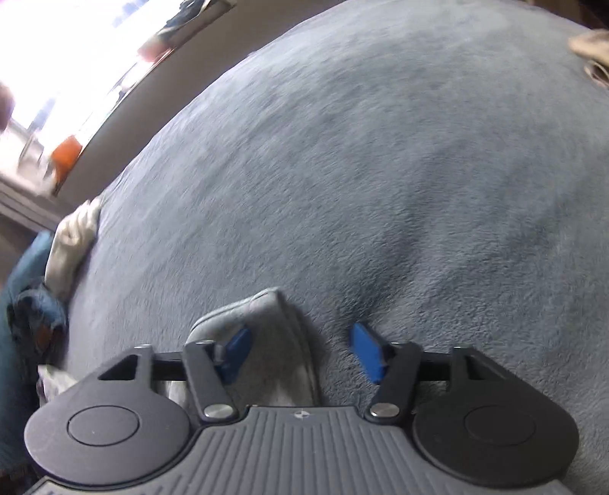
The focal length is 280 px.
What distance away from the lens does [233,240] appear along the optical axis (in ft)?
0.71

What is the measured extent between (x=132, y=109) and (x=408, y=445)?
1445 mm

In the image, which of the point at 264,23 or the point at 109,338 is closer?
the point at 109,338

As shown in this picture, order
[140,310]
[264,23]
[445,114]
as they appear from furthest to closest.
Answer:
[264,23] > [140,310] > [445,114]

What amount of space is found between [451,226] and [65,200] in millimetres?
1752

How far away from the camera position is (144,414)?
1.98 inches

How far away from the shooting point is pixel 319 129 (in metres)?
0.23

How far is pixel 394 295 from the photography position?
0.14 metres

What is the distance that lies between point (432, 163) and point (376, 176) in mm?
38

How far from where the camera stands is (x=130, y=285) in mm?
287

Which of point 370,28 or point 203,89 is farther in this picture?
point 203,89

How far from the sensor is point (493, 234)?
121 mm

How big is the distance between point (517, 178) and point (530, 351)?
9.5cm

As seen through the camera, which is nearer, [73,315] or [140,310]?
[140,310]

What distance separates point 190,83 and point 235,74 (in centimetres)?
76.7

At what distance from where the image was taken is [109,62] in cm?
116.6

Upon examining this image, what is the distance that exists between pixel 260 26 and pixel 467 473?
1368mm

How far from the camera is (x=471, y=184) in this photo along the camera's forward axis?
13.9 cm

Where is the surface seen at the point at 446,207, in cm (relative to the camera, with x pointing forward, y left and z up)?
(14.1, -7.8, 3.0)

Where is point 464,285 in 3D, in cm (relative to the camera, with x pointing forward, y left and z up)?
(12.0, -7.6, -1.1)

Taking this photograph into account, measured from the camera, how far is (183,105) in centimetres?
106.1

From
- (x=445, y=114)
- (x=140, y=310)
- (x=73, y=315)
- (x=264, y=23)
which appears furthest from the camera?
(x=264, y=23)

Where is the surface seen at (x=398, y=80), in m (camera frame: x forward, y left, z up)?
(0.211, -0.086, 0.166)
